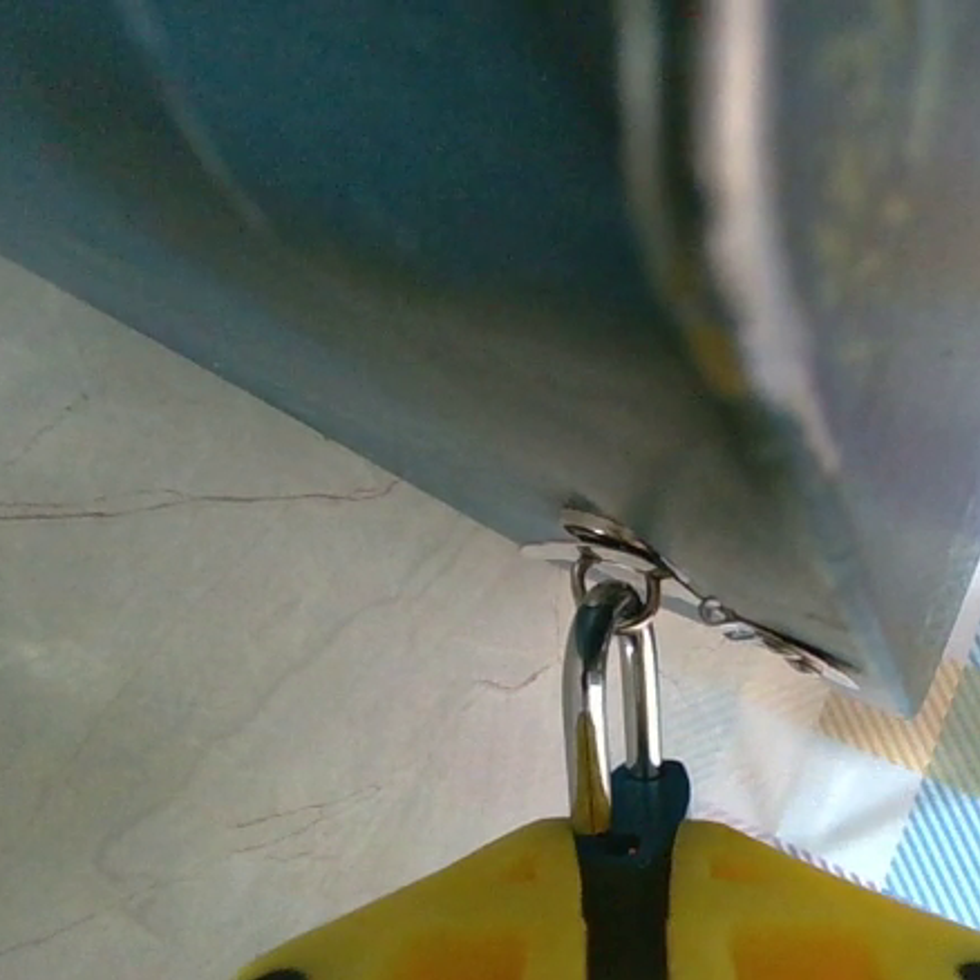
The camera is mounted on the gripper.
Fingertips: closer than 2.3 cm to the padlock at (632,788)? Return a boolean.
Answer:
true
